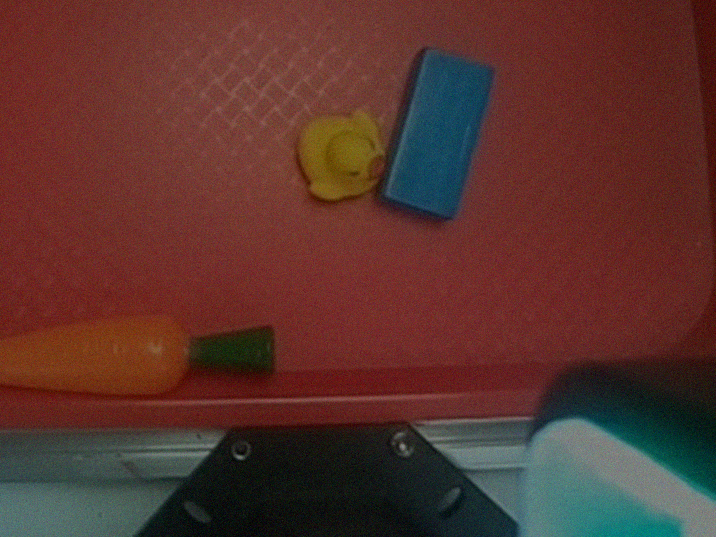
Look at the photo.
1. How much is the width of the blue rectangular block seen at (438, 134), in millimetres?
31 mm.
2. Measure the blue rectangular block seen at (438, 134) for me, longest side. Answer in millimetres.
63 mm.
